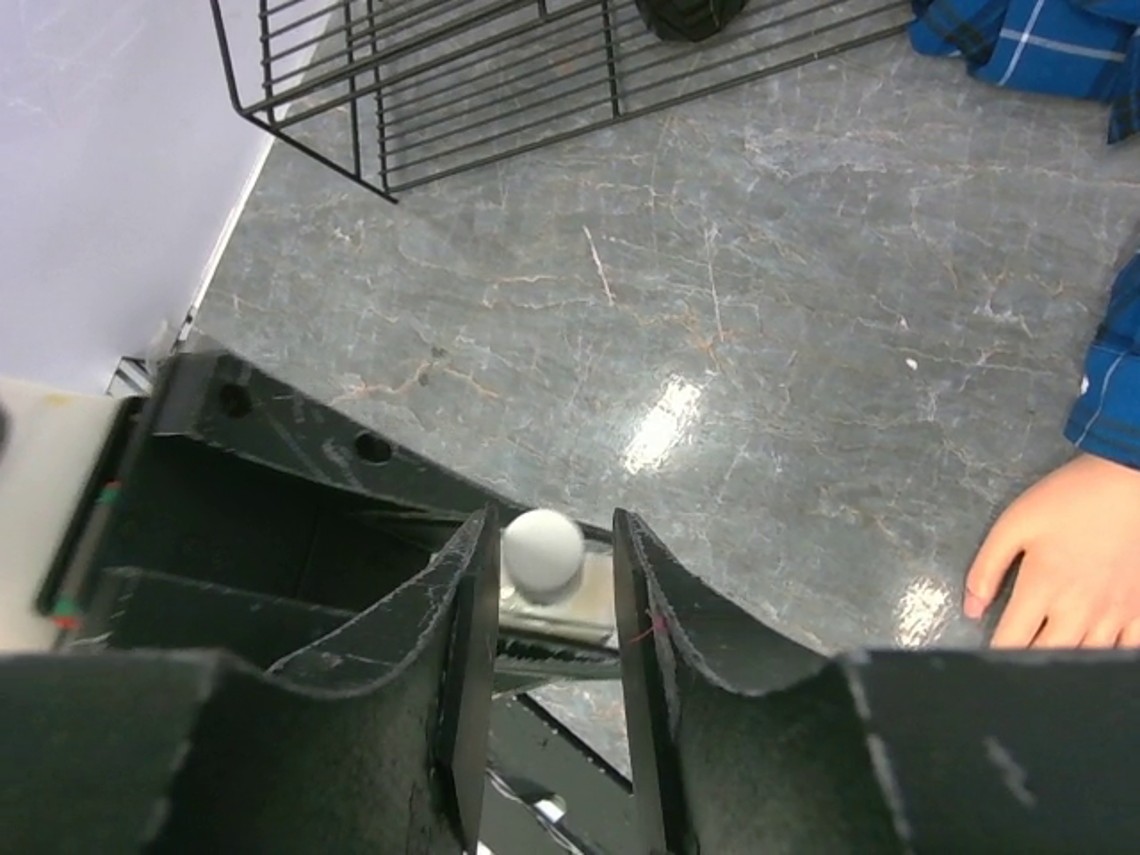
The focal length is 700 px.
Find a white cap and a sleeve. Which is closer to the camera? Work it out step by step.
White cap: at (544, 544), depth ≈ 15.5 cm
Sleeve: at (1101, 428), depth ≈ 36.8 cm
Comparison: 15.5 < 36.8
Answer: white cap
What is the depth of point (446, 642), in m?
0.086
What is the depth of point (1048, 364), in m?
0.416
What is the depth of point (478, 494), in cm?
17.7
